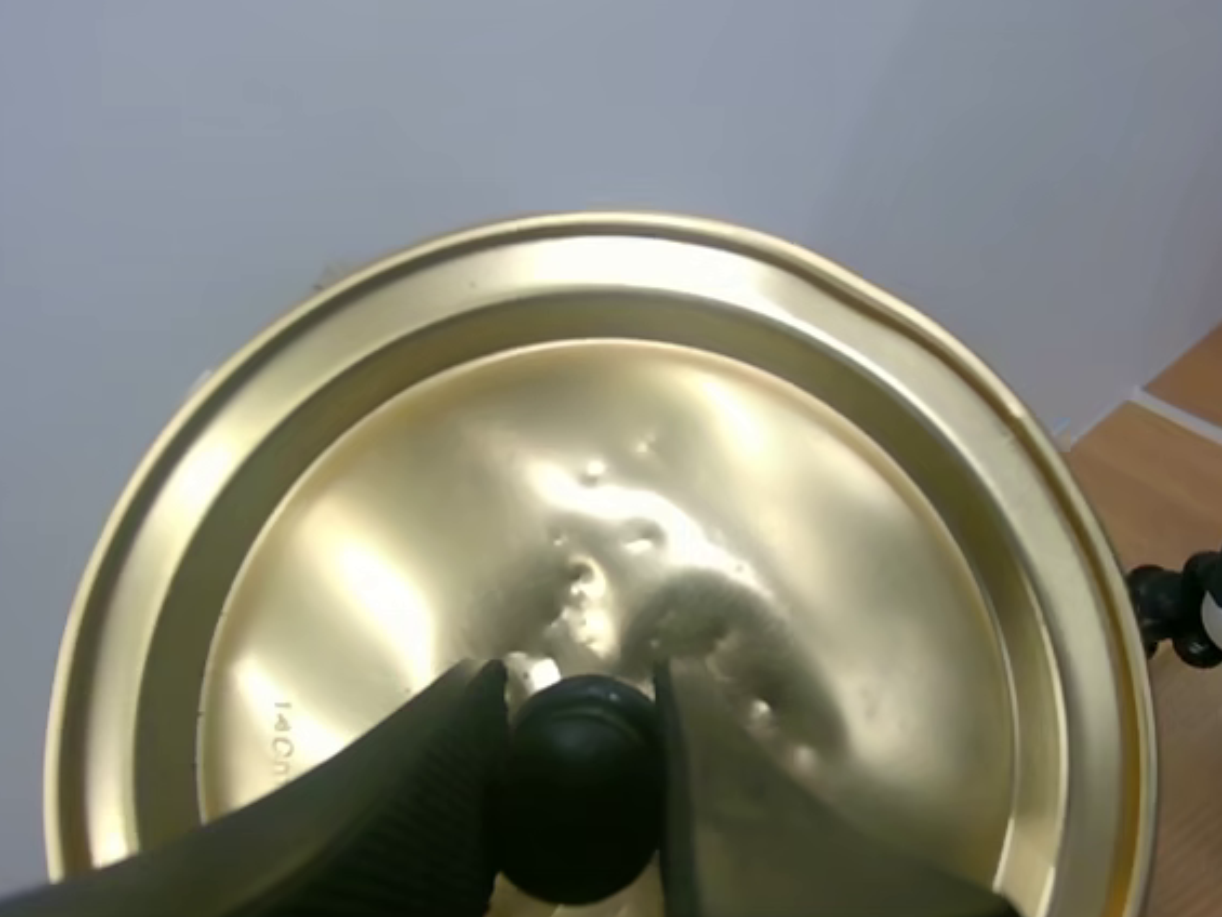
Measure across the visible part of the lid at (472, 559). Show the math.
Actual size: about 16.3 cm
Edges: (112, 516), (1138, 640)
Size in pixels = sqrt((1138 - 112)^2 + (640 - 516)^2) = 1033 px
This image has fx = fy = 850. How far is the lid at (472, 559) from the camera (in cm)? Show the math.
Distance from the camera = focal length * actual size / size in pixels = 850 * 16.3 / 1033 = 13.4 cm
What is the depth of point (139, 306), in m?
0.275
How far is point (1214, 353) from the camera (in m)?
0.616
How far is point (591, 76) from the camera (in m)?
0.312
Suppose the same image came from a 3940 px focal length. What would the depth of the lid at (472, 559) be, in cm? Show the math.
Distance from the camera = focal length * actual size / size in pixels = 3940 * 16.3 / 1033 = 62.2 cm
